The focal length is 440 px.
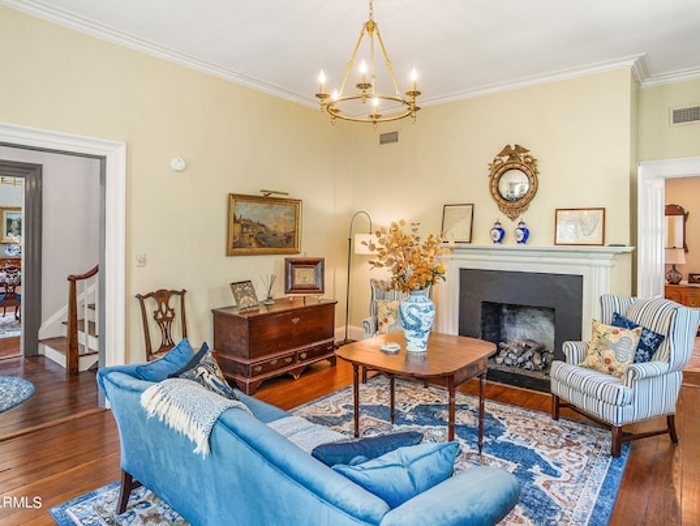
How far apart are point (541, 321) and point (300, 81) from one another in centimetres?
380

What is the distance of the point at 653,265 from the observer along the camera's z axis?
14.9 ft

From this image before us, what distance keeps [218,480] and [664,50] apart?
4907mm

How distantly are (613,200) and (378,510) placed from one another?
4228mm

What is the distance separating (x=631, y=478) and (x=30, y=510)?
3.54 meters

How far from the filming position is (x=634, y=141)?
4.44m

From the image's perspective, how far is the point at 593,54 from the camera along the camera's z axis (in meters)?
4.06

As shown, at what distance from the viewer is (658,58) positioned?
4.10 m

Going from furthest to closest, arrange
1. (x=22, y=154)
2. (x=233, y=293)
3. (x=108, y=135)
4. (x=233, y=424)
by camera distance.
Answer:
1. (x=22, y=154)
2. (x=233, y=293)
3. (x=108, y=135)
4. (x=233, y=424)

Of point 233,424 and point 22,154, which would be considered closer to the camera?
point 233,424

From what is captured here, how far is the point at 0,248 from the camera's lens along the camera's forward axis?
9155mm

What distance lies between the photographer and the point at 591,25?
11.6 ft

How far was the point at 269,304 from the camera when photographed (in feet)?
16.0

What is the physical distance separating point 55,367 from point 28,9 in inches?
144

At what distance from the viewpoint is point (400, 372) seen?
2808 mm

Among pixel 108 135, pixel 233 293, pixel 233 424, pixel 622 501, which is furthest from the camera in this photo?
pixel 233 293

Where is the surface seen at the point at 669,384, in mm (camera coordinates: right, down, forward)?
(2350, 892, 3169)

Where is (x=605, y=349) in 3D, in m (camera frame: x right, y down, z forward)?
(2.00, 0.67, 3.39)

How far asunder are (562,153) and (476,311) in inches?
76.4

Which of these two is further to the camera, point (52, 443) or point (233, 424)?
point (52, 443)

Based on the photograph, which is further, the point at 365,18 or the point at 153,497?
the point at 365,18

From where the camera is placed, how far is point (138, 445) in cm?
217

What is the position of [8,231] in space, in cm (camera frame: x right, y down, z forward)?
(-700, -64, 925)
